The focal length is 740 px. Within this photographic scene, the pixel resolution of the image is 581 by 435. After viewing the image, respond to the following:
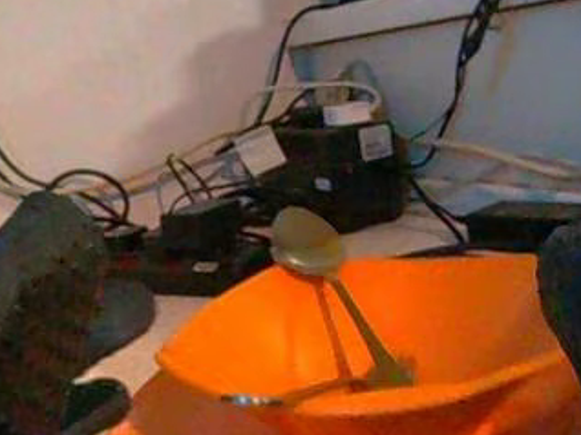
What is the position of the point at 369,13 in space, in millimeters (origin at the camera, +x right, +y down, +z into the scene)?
(86, -222, 785)

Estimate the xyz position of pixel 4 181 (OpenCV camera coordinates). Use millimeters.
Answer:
(-307, -38, 775)

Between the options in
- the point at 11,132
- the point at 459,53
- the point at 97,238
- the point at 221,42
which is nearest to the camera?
the point at 97,238

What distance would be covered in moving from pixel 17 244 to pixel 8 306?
0.012 m

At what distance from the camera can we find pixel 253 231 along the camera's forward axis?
67.3cm

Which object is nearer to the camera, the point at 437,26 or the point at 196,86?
the point at 437,26

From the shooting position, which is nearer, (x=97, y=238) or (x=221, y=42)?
(x=97, y=238)

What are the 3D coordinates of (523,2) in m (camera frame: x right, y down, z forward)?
(0.190, -0.175, 0.587)

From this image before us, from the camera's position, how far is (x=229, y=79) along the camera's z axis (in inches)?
35.12

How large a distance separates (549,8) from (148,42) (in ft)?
1.498

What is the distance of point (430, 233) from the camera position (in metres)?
0.686

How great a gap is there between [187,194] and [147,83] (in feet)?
0.455

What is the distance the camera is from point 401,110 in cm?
78.9

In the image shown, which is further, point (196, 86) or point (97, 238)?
point (196, 86)

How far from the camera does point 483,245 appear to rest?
0.608m

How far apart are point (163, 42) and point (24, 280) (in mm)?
808

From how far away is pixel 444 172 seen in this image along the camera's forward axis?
0.732 meters

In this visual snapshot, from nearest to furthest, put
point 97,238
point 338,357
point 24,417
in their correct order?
point 24,417
point 97,238
point 338,357

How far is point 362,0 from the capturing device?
78.6 centimetres

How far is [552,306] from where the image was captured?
3.98 inches

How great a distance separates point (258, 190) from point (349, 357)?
0.397 m

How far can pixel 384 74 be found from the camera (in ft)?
2.647

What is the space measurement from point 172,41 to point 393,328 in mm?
562
